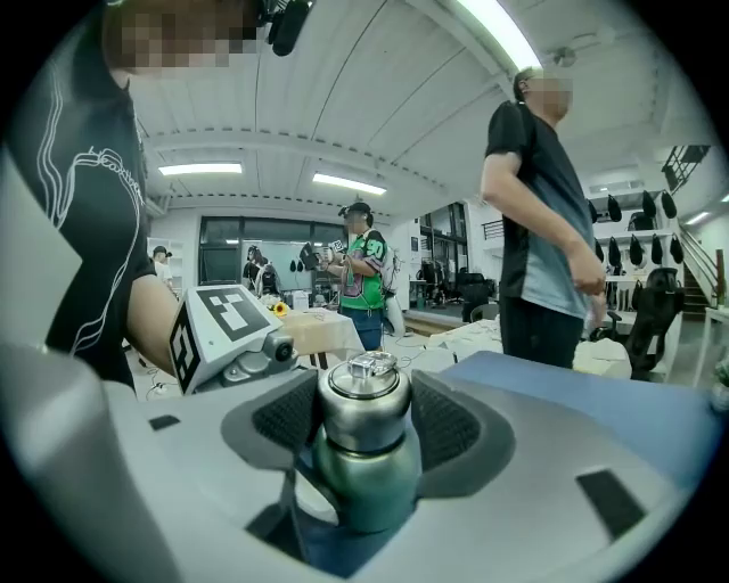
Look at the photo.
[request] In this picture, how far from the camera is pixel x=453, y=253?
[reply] 506 centimetres.
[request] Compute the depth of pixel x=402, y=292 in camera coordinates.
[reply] 455 centimetres.
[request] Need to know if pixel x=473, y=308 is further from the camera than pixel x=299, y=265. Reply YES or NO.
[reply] NO.
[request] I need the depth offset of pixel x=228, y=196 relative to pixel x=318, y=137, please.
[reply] 101 centimetres.
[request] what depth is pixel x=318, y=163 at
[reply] 221 centimetres.
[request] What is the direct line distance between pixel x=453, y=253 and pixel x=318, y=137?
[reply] 488 centimetres.
